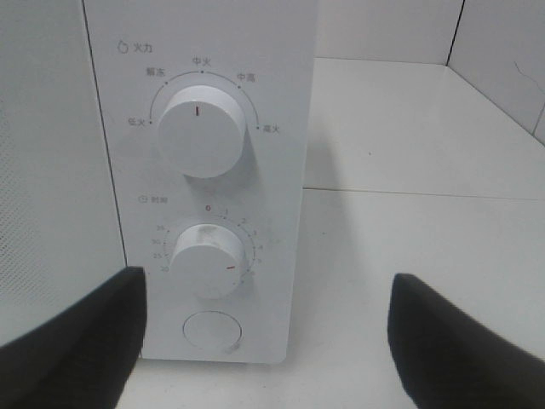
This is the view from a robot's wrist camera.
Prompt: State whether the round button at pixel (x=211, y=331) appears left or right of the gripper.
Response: left

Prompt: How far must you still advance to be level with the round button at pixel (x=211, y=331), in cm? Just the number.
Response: 11.1

